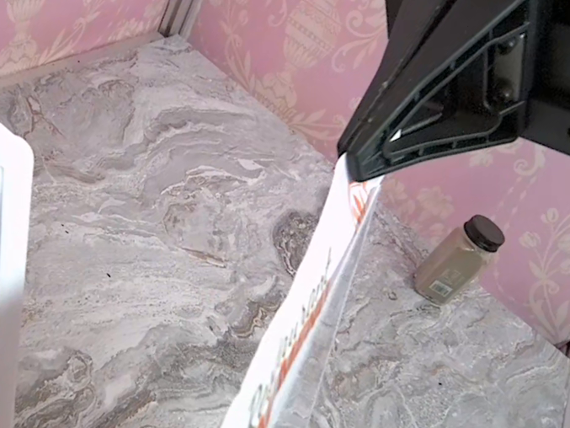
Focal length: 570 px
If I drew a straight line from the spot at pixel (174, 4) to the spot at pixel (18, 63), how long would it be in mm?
305 millimeters

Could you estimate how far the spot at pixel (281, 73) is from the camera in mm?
908 millimeters

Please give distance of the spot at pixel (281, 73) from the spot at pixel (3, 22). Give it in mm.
433 millimeters

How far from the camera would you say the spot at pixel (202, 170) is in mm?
703 millimeters

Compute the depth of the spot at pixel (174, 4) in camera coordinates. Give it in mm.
895 millimeters

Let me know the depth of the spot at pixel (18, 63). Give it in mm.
670 millimeters

